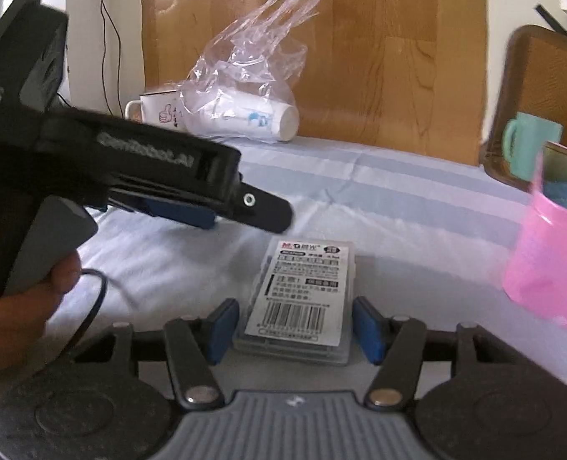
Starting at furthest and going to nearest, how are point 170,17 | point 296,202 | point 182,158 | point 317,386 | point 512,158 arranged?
point 170,17
point 512,158
point 296,202
point 317,386
point 182,158

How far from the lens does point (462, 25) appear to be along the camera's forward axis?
370mm

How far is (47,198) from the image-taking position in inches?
4.25

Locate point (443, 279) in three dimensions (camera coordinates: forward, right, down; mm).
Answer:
(186, 106, 33)

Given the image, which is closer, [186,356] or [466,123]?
[186,356]

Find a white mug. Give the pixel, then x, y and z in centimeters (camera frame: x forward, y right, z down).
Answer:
(158, 106), at (49.4, -22.4, -22.0)

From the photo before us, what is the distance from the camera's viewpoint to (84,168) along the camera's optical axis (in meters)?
0.089

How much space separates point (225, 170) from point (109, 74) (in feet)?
2.957

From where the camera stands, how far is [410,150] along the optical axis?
51.7 centimetres

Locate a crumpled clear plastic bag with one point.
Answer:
(250, 68)

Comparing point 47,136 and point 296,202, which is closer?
point 47,136

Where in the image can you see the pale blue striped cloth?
(404,198)

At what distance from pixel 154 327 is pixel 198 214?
95mm

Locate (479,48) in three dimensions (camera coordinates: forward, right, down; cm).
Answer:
(37.7, 32.4, -30.4)

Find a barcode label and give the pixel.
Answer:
[300,293]

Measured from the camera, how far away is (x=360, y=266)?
0.202 m

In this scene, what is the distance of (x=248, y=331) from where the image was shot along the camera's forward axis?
14.2 cm

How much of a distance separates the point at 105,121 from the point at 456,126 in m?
0.541

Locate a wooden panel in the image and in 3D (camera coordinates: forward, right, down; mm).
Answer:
(342, 48), at (481, 103, -325)

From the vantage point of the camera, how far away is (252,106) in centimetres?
45.3

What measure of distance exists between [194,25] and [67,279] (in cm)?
66.6

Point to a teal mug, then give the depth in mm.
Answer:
(530, 143), 342 mm

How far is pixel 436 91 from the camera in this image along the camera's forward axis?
0.451 meters
